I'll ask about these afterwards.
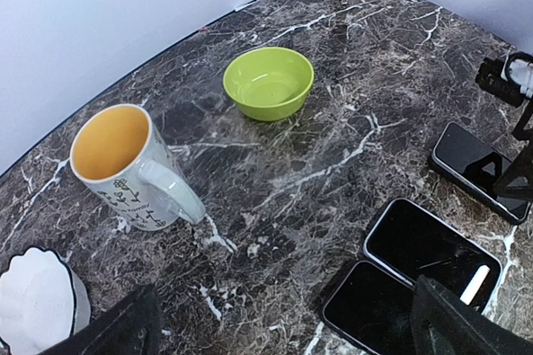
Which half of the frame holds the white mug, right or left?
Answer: left
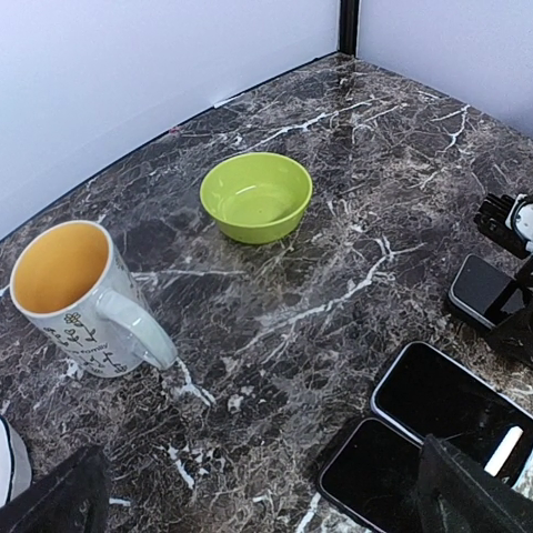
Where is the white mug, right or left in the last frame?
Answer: left
